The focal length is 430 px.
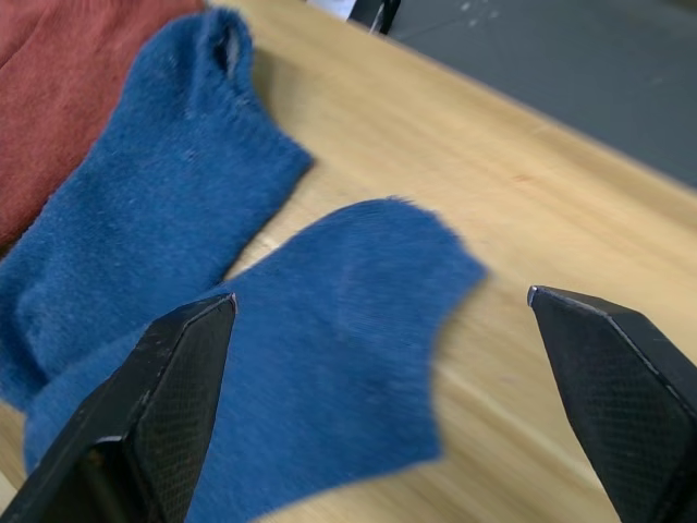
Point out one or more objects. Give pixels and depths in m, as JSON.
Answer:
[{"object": "blue sock", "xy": [326, 381], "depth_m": 0.146}]

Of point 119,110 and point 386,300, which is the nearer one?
point 386,300

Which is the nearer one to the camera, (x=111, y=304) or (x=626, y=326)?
(x=626, y=326)

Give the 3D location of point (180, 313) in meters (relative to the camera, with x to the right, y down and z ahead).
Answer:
(-0.033, 0.010, 0.083)

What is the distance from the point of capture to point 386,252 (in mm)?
150

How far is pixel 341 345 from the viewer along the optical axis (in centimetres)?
14.7

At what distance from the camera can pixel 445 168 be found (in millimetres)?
165

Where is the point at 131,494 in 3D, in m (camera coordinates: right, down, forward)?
(-0.031, 0.033, 0.060)

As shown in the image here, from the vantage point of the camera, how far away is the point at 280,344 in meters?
0.151

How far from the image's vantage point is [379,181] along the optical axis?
0.168 m

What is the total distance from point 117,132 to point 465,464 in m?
0.190

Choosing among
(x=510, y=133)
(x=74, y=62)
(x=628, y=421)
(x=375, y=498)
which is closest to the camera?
(x=628, y=421)

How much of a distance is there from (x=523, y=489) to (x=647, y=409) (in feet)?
0.283

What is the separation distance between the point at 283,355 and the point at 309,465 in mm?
38

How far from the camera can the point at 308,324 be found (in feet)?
0.492

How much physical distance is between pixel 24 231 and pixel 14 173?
0.089 ft

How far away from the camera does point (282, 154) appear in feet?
0.556

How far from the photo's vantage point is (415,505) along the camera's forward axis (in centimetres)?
13.7
